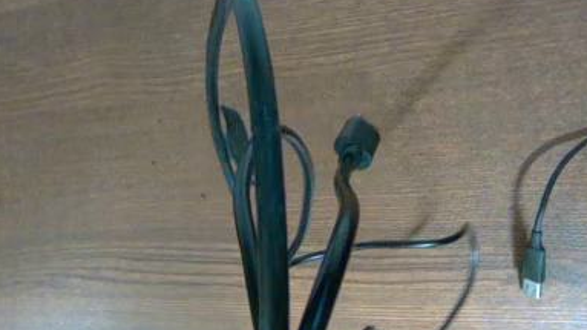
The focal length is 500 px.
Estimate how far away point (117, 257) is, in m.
0.453
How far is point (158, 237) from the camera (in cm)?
44.1
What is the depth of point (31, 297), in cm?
48.2
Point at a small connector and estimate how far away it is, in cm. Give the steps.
Position in the image: (534, 266)
Opposite edges: (533, 234), (533, 297)
Span in pixels = 297 − 234 = 63 px
Actual span ≈ 4.5 cm
Depth = focal length × actual span / span in pixels = 500 × 4.5 / 63 = 35.7 cm
